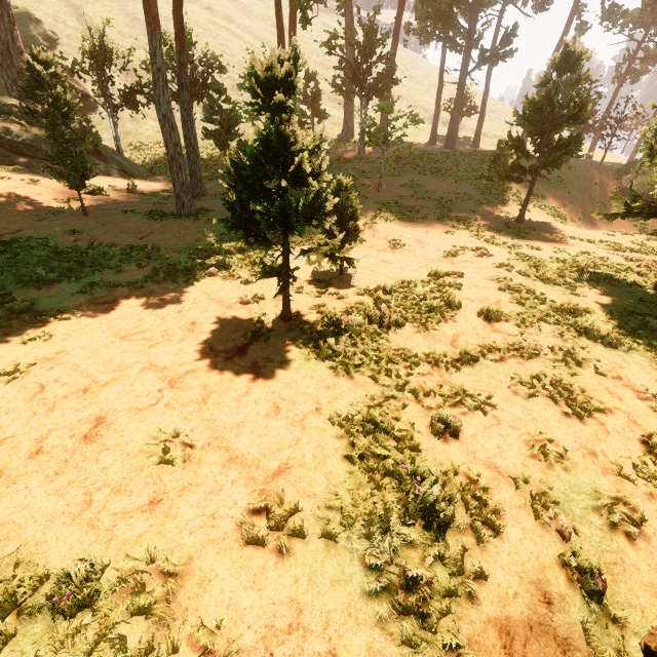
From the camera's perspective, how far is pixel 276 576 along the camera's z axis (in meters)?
3.80

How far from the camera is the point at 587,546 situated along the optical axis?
459 cm

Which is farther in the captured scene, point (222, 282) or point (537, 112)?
point (537, 112)

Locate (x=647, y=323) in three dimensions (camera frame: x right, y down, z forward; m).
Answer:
(9.41, -0.14, 9.70)

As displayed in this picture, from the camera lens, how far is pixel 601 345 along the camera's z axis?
8727 mm

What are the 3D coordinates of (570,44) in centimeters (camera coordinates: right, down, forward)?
(1191, -1399, 1619)

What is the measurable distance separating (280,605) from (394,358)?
5.32m

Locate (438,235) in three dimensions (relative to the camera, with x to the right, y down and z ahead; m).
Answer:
(5.83, -4.91, 17.34)

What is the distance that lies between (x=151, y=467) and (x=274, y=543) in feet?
6.94

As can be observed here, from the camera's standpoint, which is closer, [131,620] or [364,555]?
[131,620]

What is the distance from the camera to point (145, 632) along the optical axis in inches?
124

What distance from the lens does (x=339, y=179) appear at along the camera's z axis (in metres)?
11.4

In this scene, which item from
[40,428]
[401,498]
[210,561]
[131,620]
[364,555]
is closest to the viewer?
[131,620]

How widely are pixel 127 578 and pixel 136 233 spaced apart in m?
15.5

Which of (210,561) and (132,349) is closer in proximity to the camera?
(210,561)

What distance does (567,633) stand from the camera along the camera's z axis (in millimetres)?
3826

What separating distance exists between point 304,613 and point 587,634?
336 cm

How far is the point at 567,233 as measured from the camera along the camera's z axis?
20.0 meters

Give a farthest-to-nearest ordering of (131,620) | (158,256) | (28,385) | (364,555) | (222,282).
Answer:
(158,256) → (222,282) → (28,385) → (364,555) → (131,620)

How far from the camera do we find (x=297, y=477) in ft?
16.4

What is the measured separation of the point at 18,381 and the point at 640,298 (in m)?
17.0

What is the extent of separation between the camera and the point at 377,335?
9.00 metres

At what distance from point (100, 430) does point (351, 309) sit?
22.9 feet
